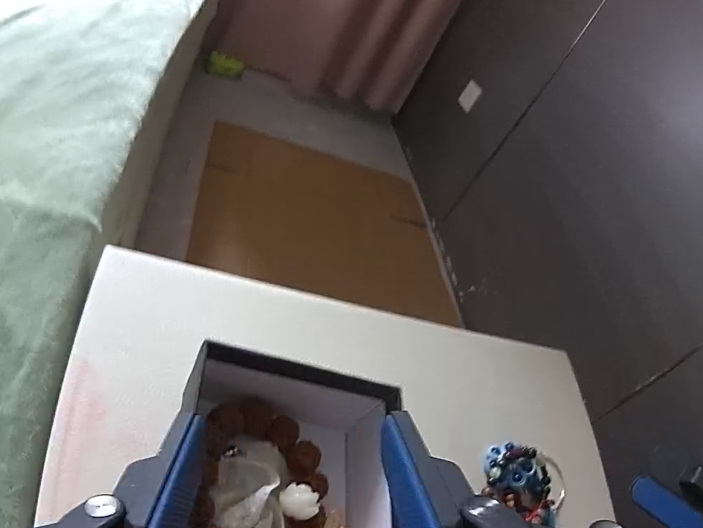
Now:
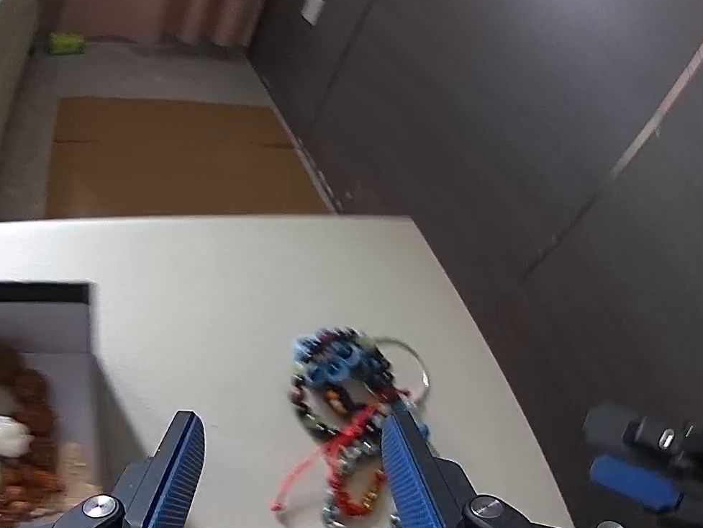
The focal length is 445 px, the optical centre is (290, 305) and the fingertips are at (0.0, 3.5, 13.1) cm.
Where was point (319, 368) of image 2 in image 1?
[506, 474]
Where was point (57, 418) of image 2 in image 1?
[328, 487]
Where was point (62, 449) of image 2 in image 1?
[328, 514]
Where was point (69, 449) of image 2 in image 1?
[332, 515]
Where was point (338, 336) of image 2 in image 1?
[525, 452]
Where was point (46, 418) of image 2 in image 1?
[320, 485]
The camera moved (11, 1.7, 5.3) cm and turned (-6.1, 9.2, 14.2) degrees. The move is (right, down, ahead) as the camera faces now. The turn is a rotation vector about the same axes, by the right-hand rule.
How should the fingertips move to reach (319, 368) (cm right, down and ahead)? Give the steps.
In image 1: (506, 474)
Lens distortion: too large to triangulate
Depth: about 24.5 cm
Right of the camera = (x - centre x) * depth / focal length = (319 - 290) * 24.5 / 445 = 1.6 cm
Down from the camera = (y - centre y) * depth / focal length = (368 - 305) * 24.5 / 445 = 3.5 cm
Offset = (right, down, depth) - fingertips = (1.6, 3.5, 24.5) - (0.0, 3.5, 13.1) = (1.6, 0.0, 11.4) cm
Between the fingers? no
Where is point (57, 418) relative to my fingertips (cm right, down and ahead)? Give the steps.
In image 1: (328, 487)
Lens distortion: too large to triangulate
Depth: about 17.8 cm
Right of the camera: about -10.6 cm
Down from the camera: about 5.1 cm
Offset = (right, down, depth) - fingertips = (-10.6, 5.1, 17.8) - (0.0, 3.5, 13.1) = (-10.6, 1.6, 4.7) cm
Between the fingers? no
